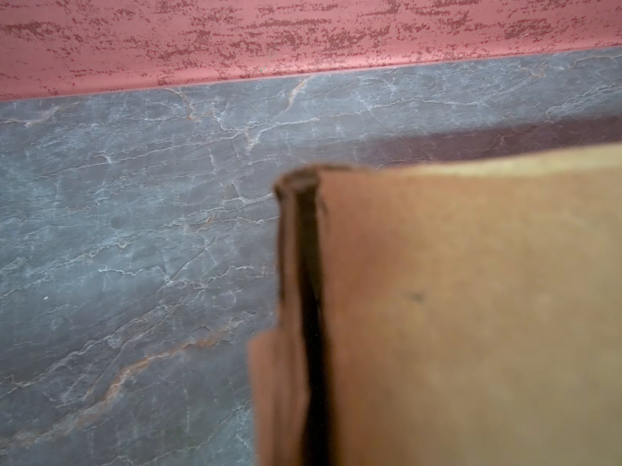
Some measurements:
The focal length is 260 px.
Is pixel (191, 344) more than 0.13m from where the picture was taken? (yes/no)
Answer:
yes
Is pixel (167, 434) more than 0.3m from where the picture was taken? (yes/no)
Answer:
no
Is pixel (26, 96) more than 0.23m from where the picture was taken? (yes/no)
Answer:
yes
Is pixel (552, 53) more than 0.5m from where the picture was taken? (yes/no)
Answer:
no
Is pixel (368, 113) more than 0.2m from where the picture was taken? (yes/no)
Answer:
yes
